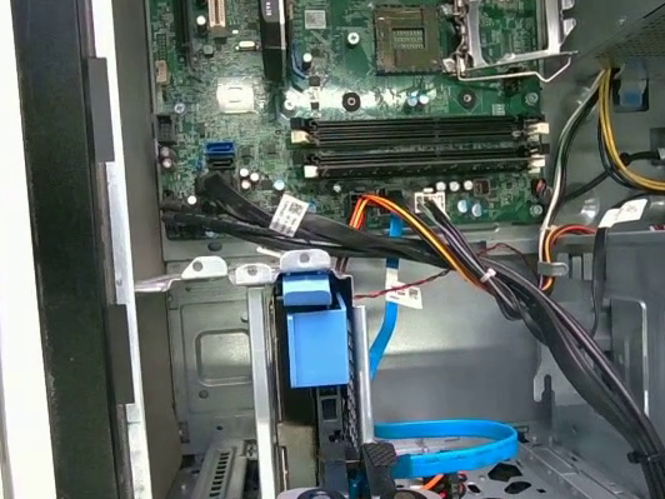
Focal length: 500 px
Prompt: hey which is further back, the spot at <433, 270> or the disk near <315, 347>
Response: The spot at <433, 270>

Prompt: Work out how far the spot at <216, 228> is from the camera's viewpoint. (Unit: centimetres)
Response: 25.7 centimetres

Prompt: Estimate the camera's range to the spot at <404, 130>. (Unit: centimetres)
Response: 31.2 centimetres

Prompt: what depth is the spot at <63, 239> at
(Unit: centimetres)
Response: 14.6 centimetres

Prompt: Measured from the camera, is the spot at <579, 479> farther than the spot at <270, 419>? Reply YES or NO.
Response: YES

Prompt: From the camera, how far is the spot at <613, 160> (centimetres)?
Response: 30.5 centimetres

